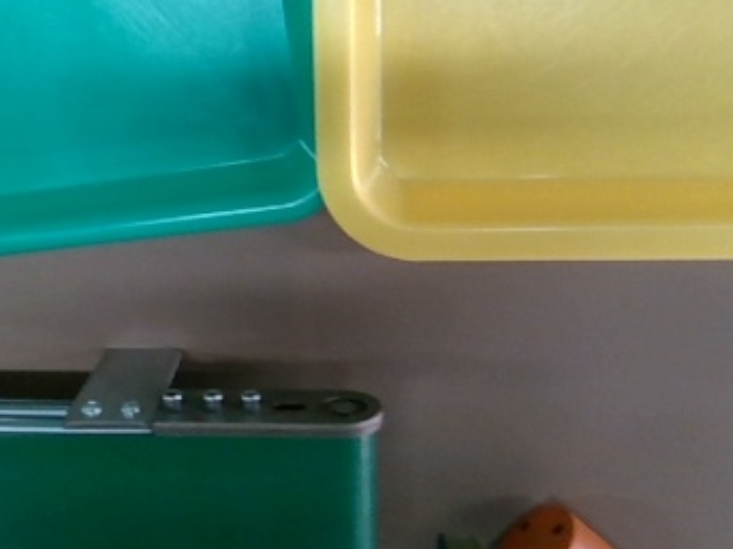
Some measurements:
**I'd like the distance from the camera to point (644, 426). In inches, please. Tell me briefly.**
Seen from the camera, point (644, 426) lies at a depth of 14.5 in.

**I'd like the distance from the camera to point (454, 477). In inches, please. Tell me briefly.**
Seen from the camera, point (454, 477) lies at a depth of 14.8 in.

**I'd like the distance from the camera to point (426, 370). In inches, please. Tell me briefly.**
Seen from the camera, point (426, 370) lies at a depth of 14.2 in.

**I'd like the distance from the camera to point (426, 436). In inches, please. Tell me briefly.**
Seen from the camera, point (426, 436) lies at a depth of 14.6 in.

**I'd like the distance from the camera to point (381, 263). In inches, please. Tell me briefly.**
Seen from the camera, point (381, 263) lies at a depth of 13.5 in.

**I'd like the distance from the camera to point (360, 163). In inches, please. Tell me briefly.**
Seen from the camera, point (360, 163) lies at a depth of 12.0 in.

